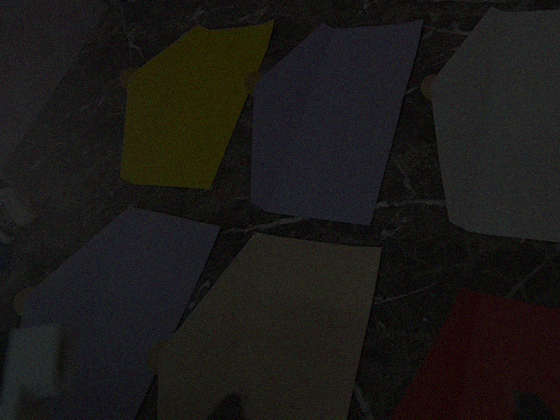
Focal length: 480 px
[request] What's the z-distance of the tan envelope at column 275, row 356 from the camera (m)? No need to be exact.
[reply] 0.40
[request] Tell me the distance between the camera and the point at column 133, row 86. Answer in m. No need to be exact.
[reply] 0.59
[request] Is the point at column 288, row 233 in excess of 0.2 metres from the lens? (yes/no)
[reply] yes
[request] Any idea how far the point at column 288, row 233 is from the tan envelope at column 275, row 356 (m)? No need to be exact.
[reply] 0.10
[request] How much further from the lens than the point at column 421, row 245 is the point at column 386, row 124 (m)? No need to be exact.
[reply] 0.06
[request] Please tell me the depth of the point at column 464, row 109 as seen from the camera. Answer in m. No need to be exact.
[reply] 0.39
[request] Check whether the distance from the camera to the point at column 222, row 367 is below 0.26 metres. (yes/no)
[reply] no
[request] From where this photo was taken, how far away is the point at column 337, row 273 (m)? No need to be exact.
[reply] 0.40
